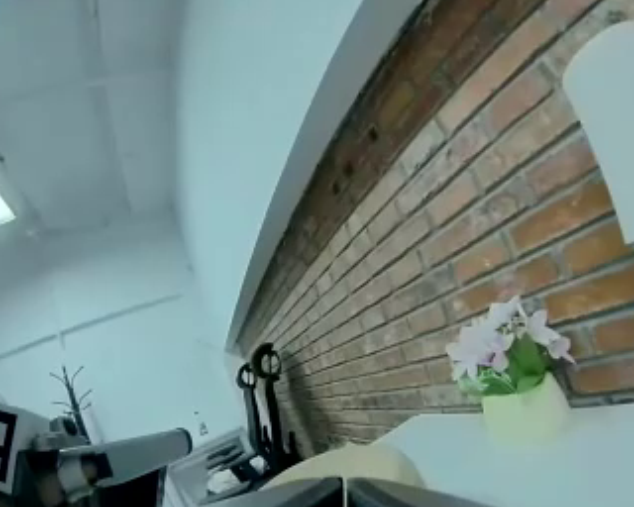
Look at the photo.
<question>Guess how far the spot at (105, 149) is from the lens. Roughly is fine. Reply in plain English.</question>
<answer>Somewhere near 2.5m.</answer>
<question>Guess how far the spot at (266, 262) is from the lens. Roughly is fine. Reply in plain English.</question>
<answer>Maybe 1.3m.</answer>
<question>Identify the one closer to the camera: the spot at (500, 329) or the spot at (528, 393). Reply in plain English.</question>
<answer>The spot at (528, 393), it seems.</answer>
<question>Between the spot at (528, 393) and the spot at (500, 329), what's the distance? Roughly is fine. Reply in plain English.</question>
<answer>I'd say 0.1m.</answer>
<question>Please tell me the depth of the spot at (611, 302) as seen from the camera. Roughly is fine. Reply in plain English.</question>
<answer>It's 0.3m away.</answer>
